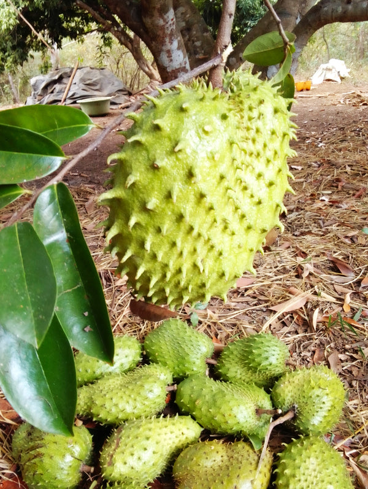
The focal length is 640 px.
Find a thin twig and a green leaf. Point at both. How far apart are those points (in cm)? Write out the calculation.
Thin twig: pixel (115, 125), depth ≈ 51.3 cm
Green leaf: pixel (74, 274), depth ≈ 49.7 cm
Difference in the image plane ≈ 12.2 cm
Depth difference = 51.3 − 49.7 = 1.6 cm
Total distance = √(difference in the image plane² + depth difference²) = √(12.2² + 1.6²) = 12.3 cm
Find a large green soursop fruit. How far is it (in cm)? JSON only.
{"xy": [197, 188], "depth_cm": 55.8}
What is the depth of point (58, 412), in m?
0.485
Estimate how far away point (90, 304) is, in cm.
49.5
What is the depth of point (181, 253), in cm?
58.2
